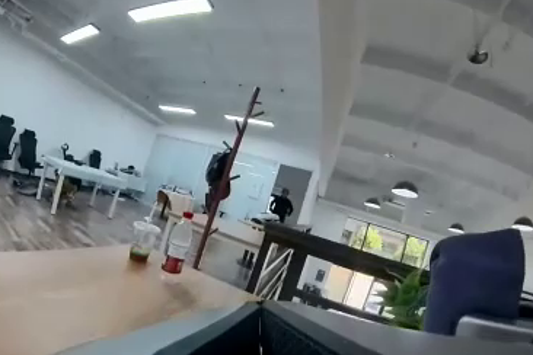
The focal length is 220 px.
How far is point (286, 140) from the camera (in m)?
5.238
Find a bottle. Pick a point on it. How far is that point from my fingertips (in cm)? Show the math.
Where the fingertips would meet: at (273, 299), depth: about 11.0 cm
Bottle: at (181, 237), depth: about 62.0 cm
Ahead = object depth - fingertip depth = 62.0 - 11.0 = 51.0 cm
Right of the fingertips: about -23.3 cm
Down from the fingertips: about 6.2 cm
Straight-line distance = sqrt(ahead^2 + right^2 + down^2) = sqrt(51.0^2 + (-23.3)^2 + 6.2^2) = 56.4 cm
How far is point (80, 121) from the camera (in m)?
4.303
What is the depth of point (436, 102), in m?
2.879
